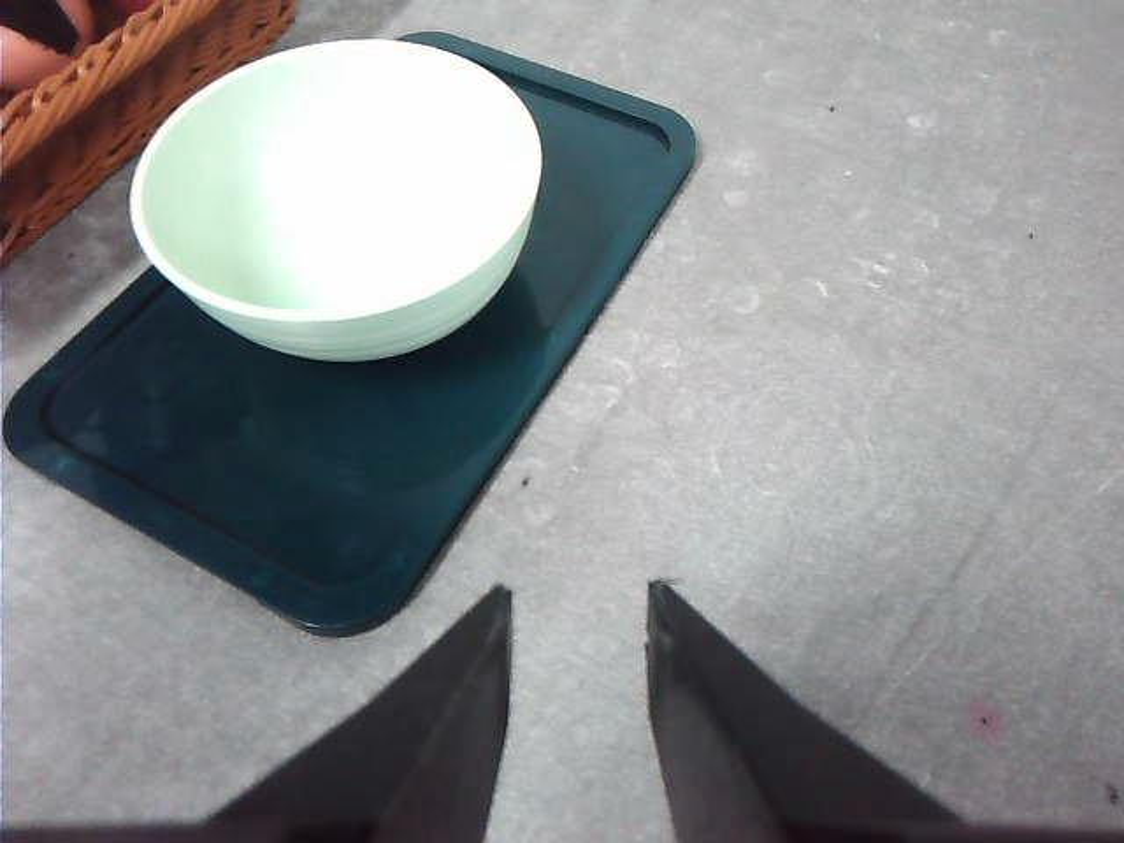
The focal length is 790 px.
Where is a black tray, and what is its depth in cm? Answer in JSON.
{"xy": [353, 494], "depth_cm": 26.7}
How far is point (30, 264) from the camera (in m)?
0.322
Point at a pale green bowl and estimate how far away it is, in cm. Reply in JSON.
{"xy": [336, 176], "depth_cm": 31.3}
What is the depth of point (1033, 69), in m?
0.391
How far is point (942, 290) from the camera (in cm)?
31.9
